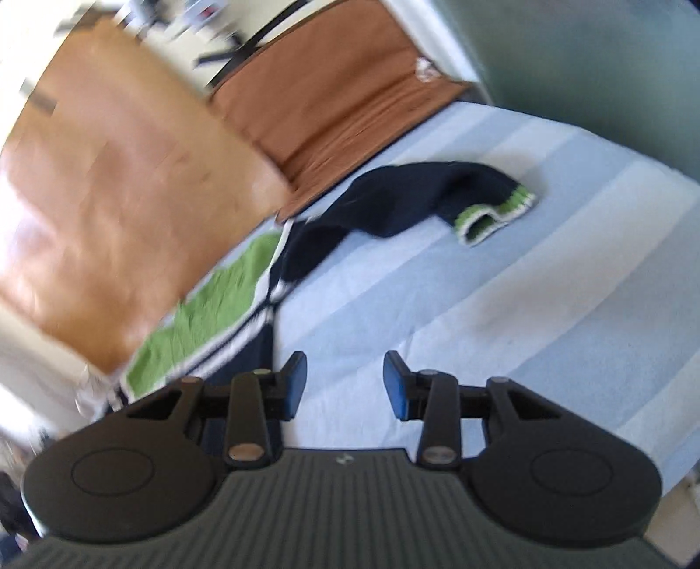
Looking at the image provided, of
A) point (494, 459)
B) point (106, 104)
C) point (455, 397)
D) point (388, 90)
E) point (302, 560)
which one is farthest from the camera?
point (388, 90)

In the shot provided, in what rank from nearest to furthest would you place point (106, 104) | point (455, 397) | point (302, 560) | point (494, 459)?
1. point (302, 560)
2. point (494, 459)
3. point (455, 397)
4. point (106, 104)

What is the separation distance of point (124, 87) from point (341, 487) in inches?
19.51

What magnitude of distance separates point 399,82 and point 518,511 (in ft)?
1.705

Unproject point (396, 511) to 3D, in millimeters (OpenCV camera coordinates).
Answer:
(8, 36, 44)

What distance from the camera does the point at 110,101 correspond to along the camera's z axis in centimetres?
29.7

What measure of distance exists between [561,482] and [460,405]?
3.9 centimetres

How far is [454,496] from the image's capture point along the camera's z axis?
46 mm

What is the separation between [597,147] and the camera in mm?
229

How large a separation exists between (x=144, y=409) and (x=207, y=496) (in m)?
0.038

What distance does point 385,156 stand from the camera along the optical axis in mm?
415

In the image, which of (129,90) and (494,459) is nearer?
(494,459)

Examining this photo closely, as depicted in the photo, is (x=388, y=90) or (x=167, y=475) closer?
(x=167, y=475)

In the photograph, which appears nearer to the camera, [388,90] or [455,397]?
[455,397]

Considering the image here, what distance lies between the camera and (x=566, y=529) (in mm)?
32

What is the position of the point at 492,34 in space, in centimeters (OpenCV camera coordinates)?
(20.7, -36.9, 32.7)

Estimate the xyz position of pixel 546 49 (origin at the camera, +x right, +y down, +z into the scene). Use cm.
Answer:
(26.9, -32.8, 29.0)

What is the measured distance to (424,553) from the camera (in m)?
0.035

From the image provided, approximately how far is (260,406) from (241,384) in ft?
0.047

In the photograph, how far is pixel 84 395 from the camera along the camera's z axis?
539 millimetres

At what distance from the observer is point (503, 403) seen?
73mm

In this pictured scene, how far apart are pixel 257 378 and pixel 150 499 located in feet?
0.169

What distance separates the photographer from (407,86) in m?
0.418
